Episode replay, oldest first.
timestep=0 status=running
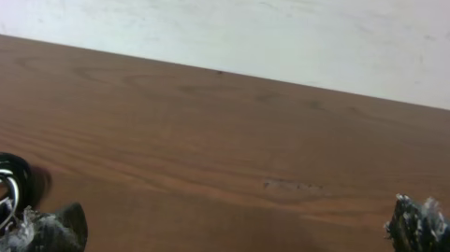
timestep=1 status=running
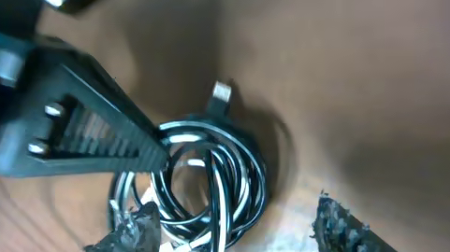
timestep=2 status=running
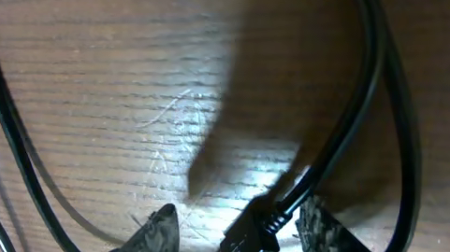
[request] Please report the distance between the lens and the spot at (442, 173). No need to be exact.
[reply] 8cm
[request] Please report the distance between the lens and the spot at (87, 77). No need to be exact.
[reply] 10cm
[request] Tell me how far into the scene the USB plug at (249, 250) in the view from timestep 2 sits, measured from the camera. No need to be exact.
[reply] 9cm
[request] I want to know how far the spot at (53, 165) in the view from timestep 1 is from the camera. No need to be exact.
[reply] 15cm
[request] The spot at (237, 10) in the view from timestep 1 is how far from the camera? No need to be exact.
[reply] 23cm
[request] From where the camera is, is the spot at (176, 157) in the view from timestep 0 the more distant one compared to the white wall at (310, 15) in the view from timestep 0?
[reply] no
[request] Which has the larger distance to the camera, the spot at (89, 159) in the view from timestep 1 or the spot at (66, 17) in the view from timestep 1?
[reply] the spot at (66, 17) in the view from timestep 1
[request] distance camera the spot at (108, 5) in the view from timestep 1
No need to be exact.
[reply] 32cm
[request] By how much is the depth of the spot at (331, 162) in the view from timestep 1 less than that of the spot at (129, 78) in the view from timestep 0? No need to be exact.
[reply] 36cm
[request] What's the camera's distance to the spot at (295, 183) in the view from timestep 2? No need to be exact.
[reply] 9cm
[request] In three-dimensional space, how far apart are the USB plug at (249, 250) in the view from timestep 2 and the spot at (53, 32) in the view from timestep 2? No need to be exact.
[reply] 9cm
